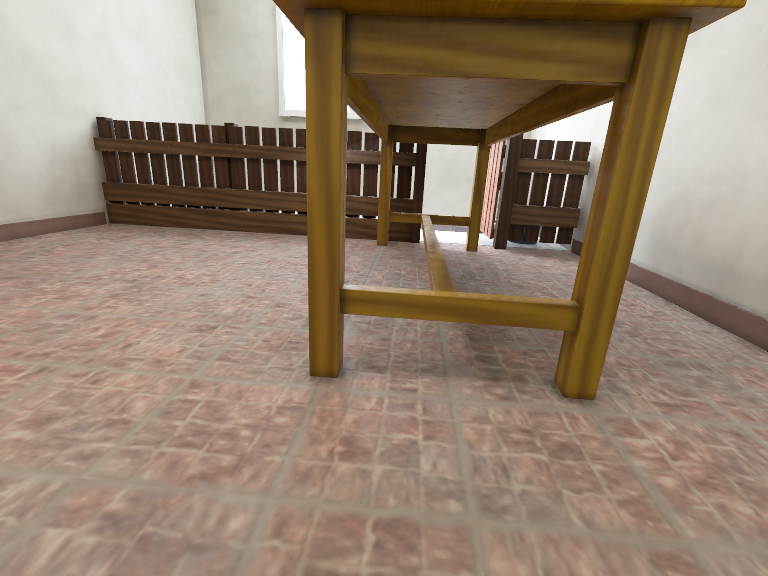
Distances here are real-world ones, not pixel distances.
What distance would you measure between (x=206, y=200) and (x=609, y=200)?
263.4cm

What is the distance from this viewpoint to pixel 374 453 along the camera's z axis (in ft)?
2.136

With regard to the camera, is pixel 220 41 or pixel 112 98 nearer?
pixel 112 98

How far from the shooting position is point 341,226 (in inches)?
30.94

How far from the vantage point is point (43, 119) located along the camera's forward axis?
2.233 meters

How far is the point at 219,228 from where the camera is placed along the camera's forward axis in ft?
8.914

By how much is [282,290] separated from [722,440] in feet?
4.406

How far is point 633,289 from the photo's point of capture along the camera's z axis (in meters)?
1.745

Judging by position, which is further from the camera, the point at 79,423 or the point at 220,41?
the point at 220,41

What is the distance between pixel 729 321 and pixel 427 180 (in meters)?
3.026

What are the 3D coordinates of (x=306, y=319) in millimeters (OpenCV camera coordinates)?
(-254, 103, 1209)

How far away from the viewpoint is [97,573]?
442 mm

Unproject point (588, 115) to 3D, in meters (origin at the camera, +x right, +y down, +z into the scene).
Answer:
(1.379, -1.164, 2.489)

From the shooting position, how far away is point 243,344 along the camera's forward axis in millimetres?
1020

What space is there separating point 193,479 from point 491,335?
0.875 metres

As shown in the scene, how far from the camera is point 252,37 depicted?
3662 millimetres

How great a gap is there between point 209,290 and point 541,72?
4.245 feet

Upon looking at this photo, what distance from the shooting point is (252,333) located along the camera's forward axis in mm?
1089

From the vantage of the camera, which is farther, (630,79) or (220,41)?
(220,41)

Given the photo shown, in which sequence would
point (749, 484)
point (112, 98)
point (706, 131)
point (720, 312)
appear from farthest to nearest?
point (112, 98), point (706, 131), point (720, 312), point (749, 484)

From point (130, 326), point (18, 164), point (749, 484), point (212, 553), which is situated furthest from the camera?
point (18, 164)

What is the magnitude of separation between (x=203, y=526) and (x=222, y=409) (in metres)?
0.267

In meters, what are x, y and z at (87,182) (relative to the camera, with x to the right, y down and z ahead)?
(-2.061, -0.733, 2.565)
